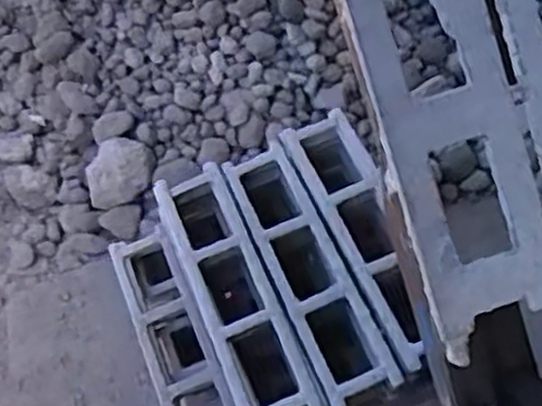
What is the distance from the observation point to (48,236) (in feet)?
5.95

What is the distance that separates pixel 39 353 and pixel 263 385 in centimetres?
77.6

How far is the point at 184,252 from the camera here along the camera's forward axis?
0.98 meters

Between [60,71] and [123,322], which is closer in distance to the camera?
[123,322]

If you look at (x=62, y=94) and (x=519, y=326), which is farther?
(x=62, y=94)

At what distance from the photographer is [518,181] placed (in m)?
0.51

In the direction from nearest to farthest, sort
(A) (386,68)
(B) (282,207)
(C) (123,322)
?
(A) (386,68), (B) (282,207), (C) (123,322)

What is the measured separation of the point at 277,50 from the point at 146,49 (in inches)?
12.76

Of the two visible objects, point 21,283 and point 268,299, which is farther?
point 21,283

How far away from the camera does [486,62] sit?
0.50 metres

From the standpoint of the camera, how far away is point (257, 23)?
1824 mm

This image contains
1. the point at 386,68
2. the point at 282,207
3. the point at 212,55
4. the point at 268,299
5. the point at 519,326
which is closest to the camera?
the point at 386,68

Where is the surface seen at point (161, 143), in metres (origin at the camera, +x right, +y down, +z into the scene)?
(-0.256, -0.138, 1.789)

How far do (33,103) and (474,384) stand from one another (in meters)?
1.58

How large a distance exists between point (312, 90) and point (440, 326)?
1354 mm

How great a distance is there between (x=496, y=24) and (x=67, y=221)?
1.46 metres

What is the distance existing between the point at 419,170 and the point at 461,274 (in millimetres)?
74

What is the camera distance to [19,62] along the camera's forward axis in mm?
1909

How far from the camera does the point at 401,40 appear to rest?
1.619 feet

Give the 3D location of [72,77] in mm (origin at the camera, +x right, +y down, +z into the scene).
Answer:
(-490, -309, 1898)

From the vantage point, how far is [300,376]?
2.977 ft

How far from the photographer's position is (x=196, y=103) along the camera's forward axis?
183.0 centimetres

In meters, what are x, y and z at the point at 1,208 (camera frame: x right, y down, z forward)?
(-0.660, 0.015, 1.881)
